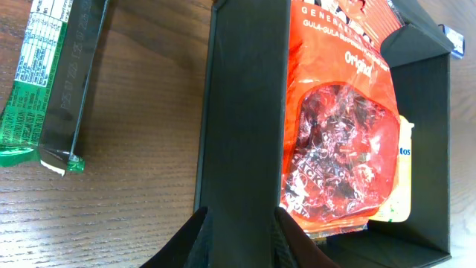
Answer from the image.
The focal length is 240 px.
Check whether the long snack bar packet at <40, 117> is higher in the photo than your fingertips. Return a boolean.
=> true
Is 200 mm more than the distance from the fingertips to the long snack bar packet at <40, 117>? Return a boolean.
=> true
